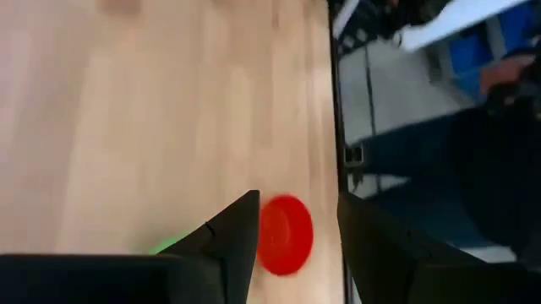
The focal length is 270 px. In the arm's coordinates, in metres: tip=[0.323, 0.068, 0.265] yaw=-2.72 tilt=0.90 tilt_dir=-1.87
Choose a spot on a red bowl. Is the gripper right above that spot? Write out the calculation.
Red bowl: pixel (286, 230)
Going straight down, the gripper lands at: (131, 222)
Gap right in the image ≈ 0.243 m
Gap up in the image ≈ -0.007 m
Image right, in the arm's axes = (cos(yaw), sin(yaw)) = (cos(-2.72), sin(-2.72)) = (-0.912, -0.409)
Image up, in the arm's axes = (-sin(yaw), cos(yaw)) = (0.409, -0.912)
Move = gap right × image right + gap up × image up = 0.243 × (-0.912, -0.409) + (-0.007) × (0.409, -0.912) = (-0.224, -0.093) m
New position = tip + move = (0.323, 0.068) + (-0.224, -0.093) = (0.099, -0.025) m
Distance to move = √((-0.224)² + (-0.093)²) = 0.243 m
Lined up (within 0.02 m)? 0.243 ≥ 0.02, so no
